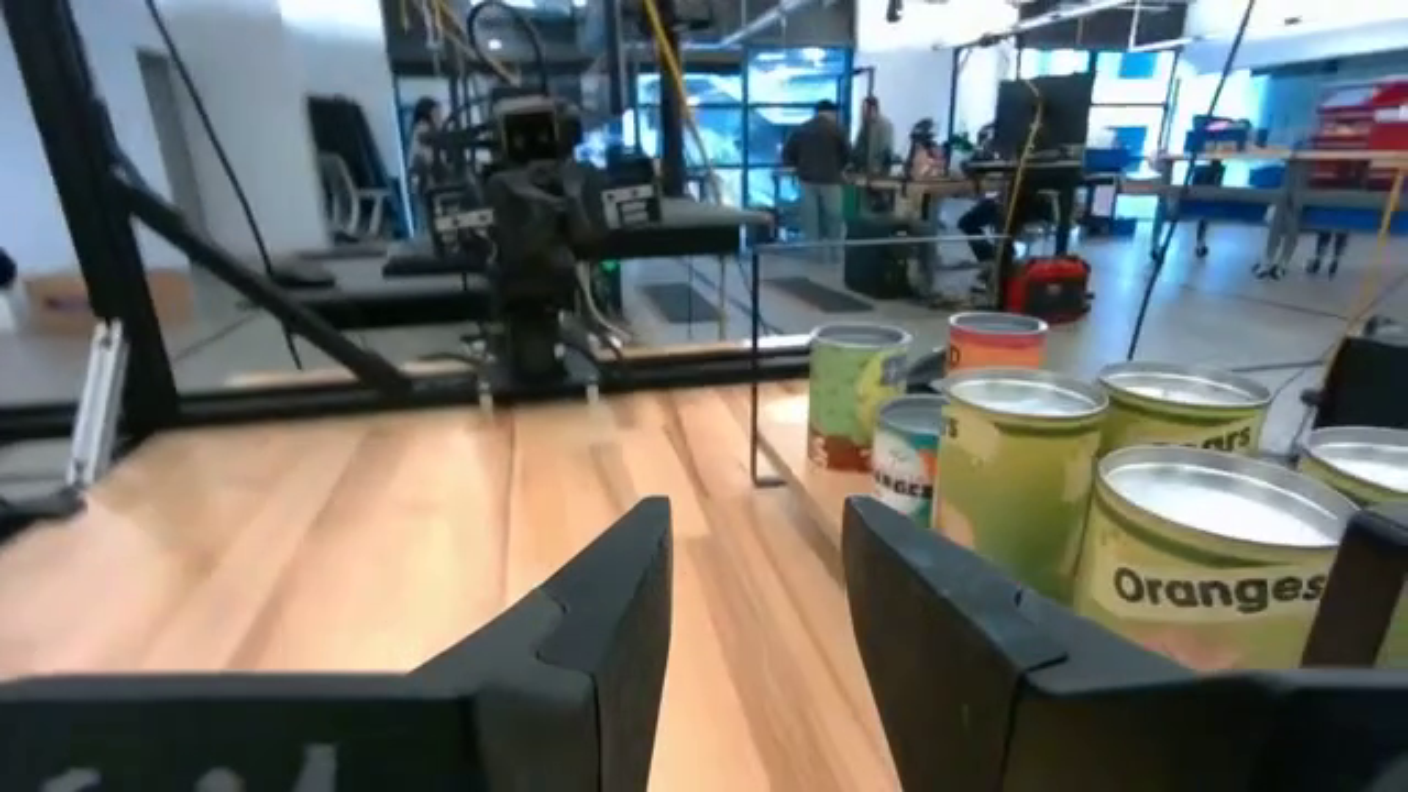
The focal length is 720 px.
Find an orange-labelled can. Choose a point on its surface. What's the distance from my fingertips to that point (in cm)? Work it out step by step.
Where the fingertips would meet: pixel (770, 525), depth ≈ 10.9 cm
Orange-labelled can: pixel (995, 339), depth ≈ 46.7 cm
Ahead = object depth − fingertip depth = 46.7 − 10.9 = 35.8 cm
Right of the fingertips ≈ 18.1 cm
Down from the fingertips ≈ -6.0 cm
Straight-line distance = √(ahead² + right² + down²) = √(35.8² + 18.1² + (-6.0)²) = 40.6 cm
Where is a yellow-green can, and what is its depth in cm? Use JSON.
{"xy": [1180, 405], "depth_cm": 29.7}
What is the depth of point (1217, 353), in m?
3.60
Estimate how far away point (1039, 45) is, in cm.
480.5
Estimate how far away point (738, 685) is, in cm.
34.9
